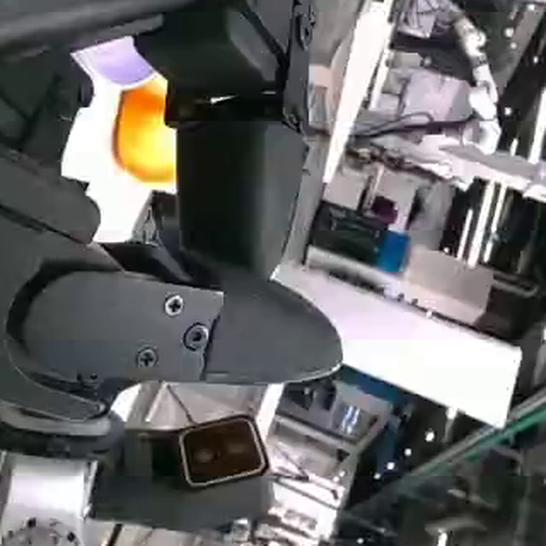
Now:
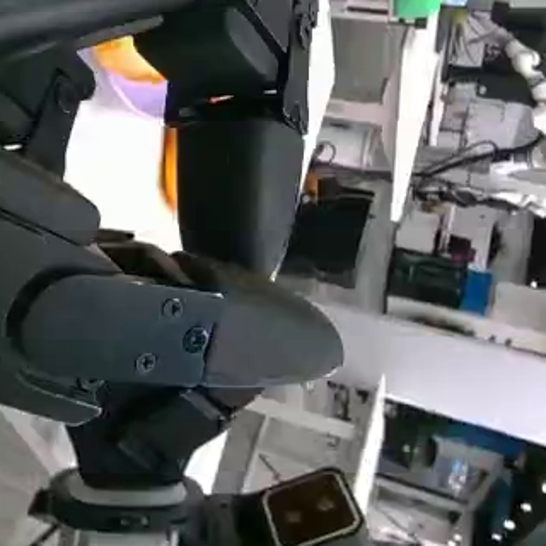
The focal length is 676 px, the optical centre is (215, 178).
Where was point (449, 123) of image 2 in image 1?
[390, 88]
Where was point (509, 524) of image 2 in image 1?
[390, 466]
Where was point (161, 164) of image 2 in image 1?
[114, 124]
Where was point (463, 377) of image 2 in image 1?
[368, 332]
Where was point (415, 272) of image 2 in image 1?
[337, 227]
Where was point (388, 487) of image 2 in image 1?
[285, 423]
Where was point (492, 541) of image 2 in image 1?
[373, 480]
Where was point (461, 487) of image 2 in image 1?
[352, 429]
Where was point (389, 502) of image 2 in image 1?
[284, 437]
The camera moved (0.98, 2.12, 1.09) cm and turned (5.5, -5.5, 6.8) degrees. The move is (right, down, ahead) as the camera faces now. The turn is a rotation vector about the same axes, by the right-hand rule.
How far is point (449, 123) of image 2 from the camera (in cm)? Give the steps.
In image 1: (390, 88)
Lens distortion: small
With the camera's turn undone = (390, 88) rotated by (-5.5, 5.5, -6.8) degrees = (451, 127)
Parallax in y = 127 - 123 = 4 px, too small to triangulate
Estimated depth: about 283.9 cm
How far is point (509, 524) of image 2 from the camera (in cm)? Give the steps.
In image 1: (390, 466)
Lens distortion: too large to triangulate
Estimated depth: about 398.7 cm
